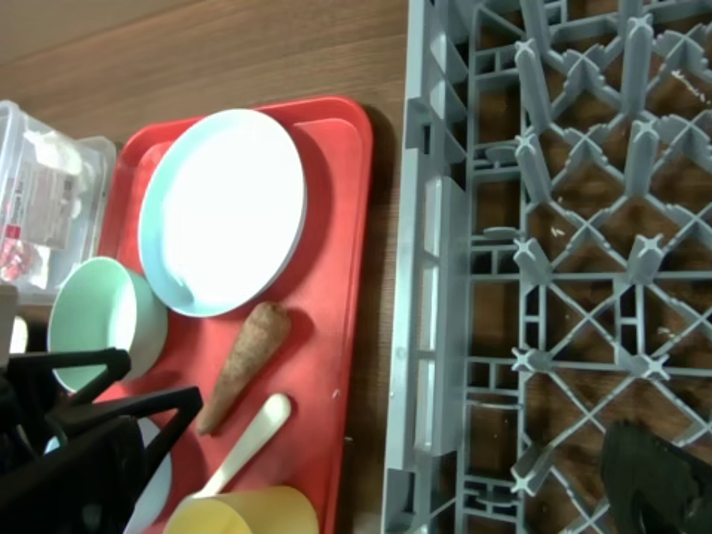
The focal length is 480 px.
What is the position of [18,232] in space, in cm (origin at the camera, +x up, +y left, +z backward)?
(3.2, 31.1, -45.1)

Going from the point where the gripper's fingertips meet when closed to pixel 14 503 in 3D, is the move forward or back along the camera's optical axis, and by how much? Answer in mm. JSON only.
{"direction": "back", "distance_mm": 31}

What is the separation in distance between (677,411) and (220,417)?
0.310 metres

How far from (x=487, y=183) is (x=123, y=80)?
0.451 meters

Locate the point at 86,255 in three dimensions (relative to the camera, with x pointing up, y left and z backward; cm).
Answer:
(1.2, 28.0, -50.9)

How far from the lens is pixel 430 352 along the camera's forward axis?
0.257 m

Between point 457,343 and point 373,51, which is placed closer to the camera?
point 457,343

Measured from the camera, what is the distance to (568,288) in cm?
28.8

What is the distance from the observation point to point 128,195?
50.4 centimetres

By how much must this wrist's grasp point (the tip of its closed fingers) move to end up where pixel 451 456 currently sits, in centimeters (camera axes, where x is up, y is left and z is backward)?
(-8.2, -5.6, -20.0)

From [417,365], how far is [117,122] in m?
0.476

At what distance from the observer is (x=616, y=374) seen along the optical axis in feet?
0.882

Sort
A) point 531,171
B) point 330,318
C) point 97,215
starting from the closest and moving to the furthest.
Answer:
point 531,171
point 330,318
point 97,215

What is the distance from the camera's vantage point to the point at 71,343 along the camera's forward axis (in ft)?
1.508

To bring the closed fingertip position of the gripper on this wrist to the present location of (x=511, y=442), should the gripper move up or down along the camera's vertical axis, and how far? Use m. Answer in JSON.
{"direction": "down", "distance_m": 0.073}

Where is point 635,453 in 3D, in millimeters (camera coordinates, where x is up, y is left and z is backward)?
(-33, -49, -82)

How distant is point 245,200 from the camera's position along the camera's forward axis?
426mm

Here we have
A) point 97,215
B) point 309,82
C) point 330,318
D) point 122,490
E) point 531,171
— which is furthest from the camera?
point 97,215

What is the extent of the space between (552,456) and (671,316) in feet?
0.339

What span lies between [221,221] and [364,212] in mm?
147

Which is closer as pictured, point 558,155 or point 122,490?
point 122,490

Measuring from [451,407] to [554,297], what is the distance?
0.092 metres

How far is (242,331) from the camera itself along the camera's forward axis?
367 mm

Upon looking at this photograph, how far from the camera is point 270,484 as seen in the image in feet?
1.185

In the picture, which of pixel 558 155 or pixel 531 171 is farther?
pixel 558 155

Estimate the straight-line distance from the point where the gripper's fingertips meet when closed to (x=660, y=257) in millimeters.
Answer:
177

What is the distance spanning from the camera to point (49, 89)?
24.69 inches
